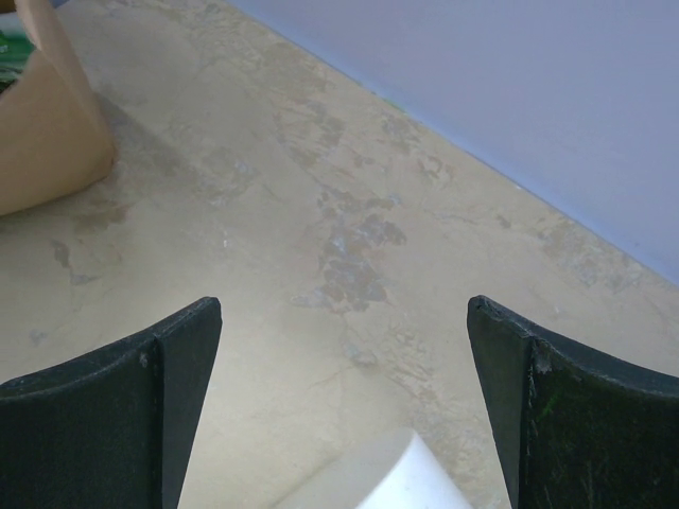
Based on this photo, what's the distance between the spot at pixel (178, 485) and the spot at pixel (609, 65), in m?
approx. 0.542 metres
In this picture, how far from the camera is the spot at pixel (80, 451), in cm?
approx. 7.1 centimetres
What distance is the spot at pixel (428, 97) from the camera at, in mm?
approx. 603 millimetres
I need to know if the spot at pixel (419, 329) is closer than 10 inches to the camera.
no
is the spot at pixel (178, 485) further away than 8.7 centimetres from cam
yes
